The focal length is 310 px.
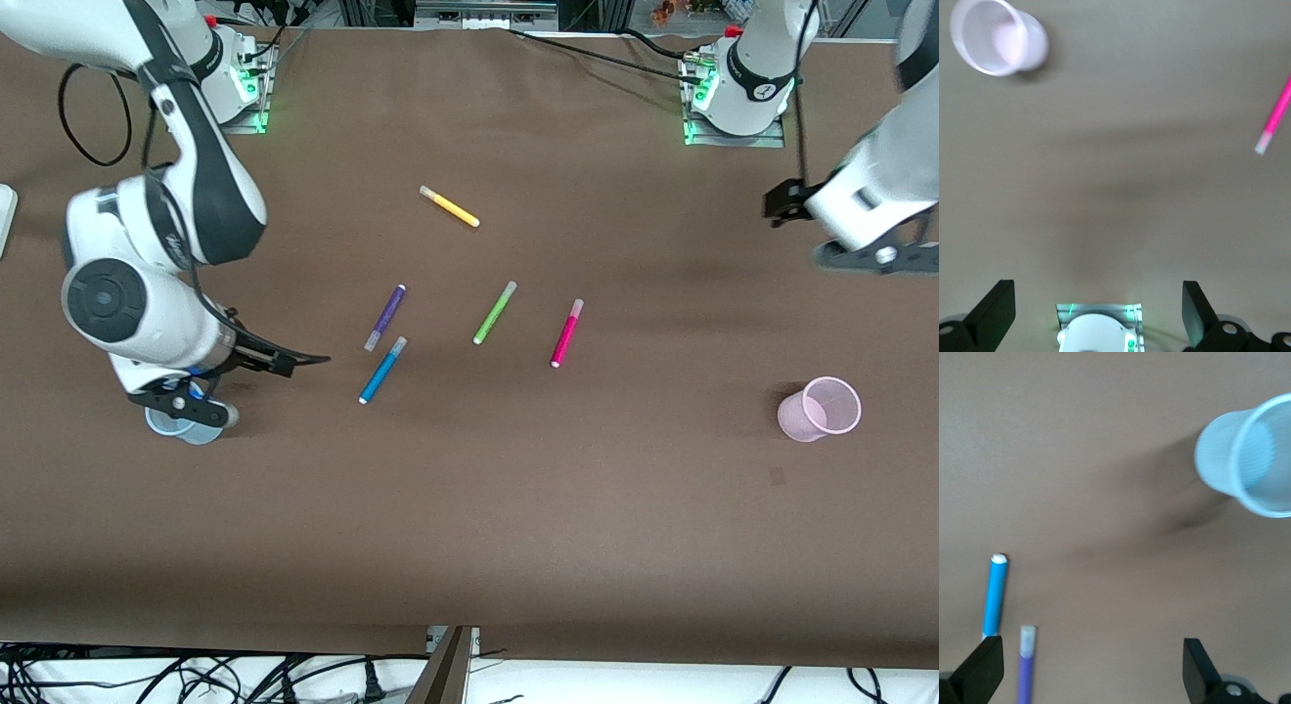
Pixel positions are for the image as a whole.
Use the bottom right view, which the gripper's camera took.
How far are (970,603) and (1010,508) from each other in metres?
0.12

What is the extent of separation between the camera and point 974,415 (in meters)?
0.30

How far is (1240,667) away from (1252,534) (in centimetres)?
18.1

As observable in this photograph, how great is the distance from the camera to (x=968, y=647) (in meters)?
0.37

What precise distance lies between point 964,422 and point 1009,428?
0.04 meters

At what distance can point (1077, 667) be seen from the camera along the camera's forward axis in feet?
1.25

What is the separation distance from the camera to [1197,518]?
33.5cm

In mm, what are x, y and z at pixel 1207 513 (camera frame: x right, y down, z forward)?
(101, -16, 334)

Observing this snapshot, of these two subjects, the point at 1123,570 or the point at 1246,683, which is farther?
the point at 1246,683

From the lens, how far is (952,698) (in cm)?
10.3

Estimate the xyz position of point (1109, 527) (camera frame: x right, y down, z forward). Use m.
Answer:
(-0.006, -0.001, 0.334)

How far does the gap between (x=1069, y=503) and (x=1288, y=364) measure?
0.842 ft

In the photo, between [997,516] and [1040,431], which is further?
[997,516]

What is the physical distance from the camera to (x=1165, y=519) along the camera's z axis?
1.096 ft

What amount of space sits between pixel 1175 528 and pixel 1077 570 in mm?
119

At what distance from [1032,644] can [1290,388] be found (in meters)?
0.40

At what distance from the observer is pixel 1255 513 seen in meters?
0.34

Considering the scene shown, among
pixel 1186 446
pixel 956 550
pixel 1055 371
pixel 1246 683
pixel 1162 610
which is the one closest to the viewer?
pixel 1055 371

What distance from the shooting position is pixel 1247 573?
35.5cm

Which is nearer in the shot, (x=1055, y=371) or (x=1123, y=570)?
(x=1055, y=371)

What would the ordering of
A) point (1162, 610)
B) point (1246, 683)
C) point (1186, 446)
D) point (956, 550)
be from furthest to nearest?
point (1246, 683) > point (1162, 610) > point (956, 550) > point (1186, 446)

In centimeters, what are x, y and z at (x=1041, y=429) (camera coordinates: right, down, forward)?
(-7.3, -9.8, 30.5)

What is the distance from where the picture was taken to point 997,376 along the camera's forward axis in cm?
29.2
